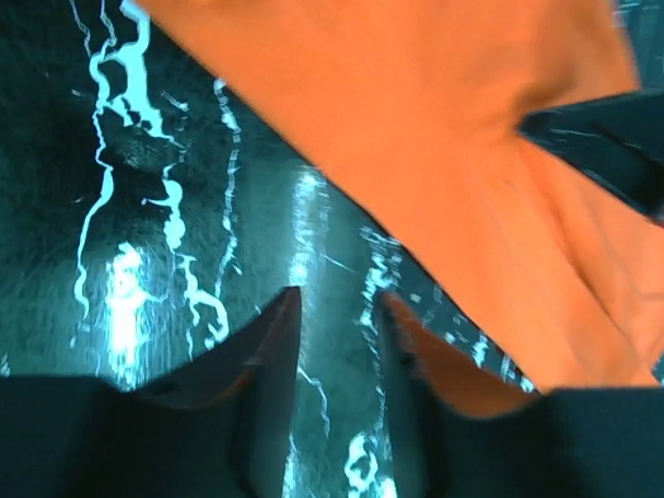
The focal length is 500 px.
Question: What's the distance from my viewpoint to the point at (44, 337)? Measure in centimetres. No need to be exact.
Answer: 19

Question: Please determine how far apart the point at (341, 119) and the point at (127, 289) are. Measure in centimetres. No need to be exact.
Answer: 12

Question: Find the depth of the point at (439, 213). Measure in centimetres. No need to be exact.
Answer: 28

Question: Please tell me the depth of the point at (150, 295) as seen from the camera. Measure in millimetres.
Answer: 210

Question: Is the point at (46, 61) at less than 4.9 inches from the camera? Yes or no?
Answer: No

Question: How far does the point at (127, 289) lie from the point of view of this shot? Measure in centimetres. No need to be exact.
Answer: 20

